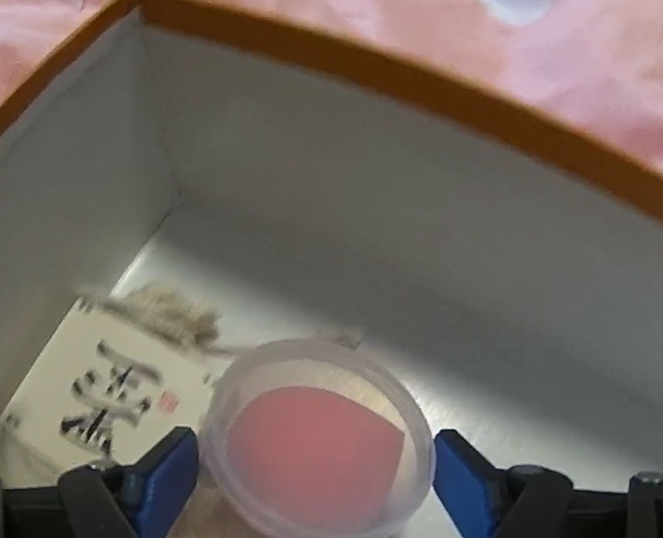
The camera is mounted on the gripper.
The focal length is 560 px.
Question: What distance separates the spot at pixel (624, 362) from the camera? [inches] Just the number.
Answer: 8.0

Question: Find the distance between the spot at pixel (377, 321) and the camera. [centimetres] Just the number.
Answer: 23.1

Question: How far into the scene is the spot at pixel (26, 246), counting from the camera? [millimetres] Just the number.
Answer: 166

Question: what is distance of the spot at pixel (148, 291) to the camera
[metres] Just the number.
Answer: 0.214

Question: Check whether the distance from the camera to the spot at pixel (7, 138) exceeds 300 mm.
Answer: No.

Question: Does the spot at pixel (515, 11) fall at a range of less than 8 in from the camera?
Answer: No.

